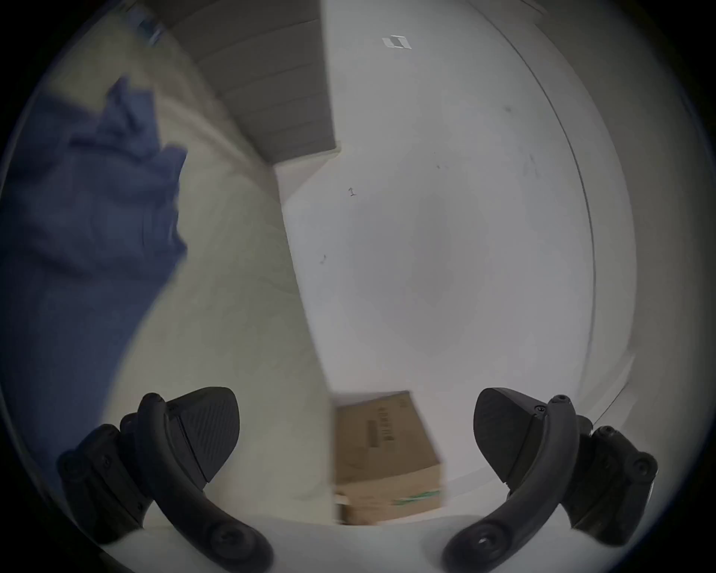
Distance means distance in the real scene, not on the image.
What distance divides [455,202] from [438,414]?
1413mm

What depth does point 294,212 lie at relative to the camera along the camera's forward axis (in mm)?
1089

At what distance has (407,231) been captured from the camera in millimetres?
1122

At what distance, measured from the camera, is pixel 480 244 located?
44.95 inches

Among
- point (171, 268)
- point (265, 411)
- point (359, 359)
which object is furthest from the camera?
point (359, 359)

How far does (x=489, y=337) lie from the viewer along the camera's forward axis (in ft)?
3.969

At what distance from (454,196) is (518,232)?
1.774 ft

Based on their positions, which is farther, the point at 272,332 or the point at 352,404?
the point at 352,404

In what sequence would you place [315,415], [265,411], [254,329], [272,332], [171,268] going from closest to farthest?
[171,268]
[265,411]
[254,329]
[272,332]
[315,415]

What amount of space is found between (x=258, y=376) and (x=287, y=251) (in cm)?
68.9

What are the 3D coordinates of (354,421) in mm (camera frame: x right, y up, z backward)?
(-23, -770, -1062)

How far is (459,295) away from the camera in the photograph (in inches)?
46.17

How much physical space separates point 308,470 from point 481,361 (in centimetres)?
122.9

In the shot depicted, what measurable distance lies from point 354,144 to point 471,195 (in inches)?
30.08

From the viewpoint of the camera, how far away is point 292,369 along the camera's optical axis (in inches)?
29.66

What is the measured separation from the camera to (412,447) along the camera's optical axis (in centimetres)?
78.4

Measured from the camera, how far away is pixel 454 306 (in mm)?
1179

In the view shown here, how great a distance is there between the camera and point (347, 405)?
4.029 feet

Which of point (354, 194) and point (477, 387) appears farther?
point (477, 387)

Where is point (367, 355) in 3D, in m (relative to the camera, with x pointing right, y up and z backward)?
(0.051, -0.399, -1.200)

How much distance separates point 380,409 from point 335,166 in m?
1.437

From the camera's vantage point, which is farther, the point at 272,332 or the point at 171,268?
the point at 272,332

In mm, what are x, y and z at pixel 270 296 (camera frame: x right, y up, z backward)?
(-305, -32, -699)
